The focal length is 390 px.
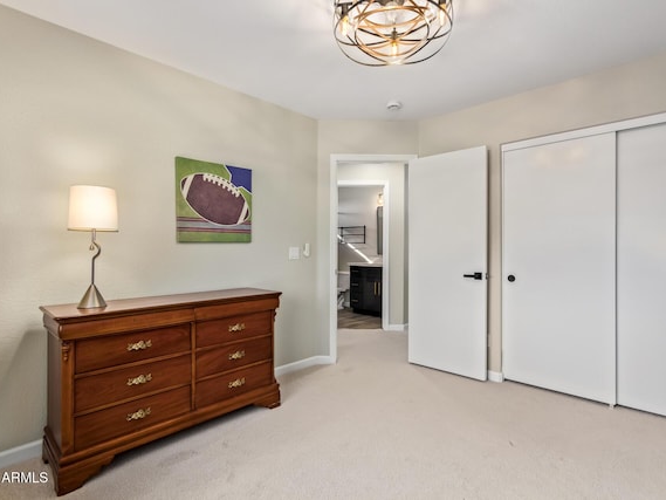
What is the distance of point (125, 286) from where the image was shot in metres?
2.54

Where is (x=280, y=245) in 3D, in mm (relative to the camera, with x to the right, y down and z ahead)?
(-473, -41, 3540)

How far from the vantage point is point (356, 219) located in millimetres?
7263

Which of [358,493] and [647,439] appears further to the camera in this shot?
[647,439]

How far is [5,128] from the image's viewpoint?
2.09 m

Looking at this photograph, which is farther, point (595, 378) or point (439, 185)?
point (439, 185)

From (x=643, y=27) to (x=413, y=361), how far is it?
3029 mm

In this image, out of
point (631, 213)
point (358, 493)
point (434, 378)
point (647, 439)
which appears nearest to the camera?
point (358, 493)

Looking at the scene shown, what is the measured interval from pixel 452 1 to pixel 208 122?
6.18 ft

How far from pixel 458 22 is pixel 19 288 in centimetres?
282

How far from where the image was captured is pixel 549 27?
223 cm

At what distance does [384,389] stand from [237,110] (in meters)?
2.56

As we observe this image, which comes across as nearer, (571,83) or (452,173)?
(571,83)

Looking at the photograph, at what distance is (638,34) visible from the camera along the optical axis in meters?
2.31

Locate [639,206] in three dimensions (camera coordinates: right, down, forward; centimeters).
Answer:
(213, -30, 267)

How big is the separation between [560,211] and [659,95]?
3.12ft

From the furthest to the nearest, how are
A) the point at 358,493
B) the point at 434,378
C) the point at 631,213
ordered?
the point at 434,378
the point at 631,213
the point at 358,493

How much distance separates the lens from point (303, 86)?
10.1 ft

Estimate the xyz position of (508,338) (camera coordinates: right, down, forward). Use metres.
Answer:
(1.50, 0.76, 3.31)

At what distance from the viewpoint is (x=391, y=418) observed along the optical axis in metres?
2.61

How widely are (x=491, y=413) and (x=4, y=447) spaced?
9.48 ft

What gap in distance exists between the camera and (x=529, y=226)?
317cm

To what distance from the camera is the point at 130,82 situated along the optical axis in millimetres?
2562
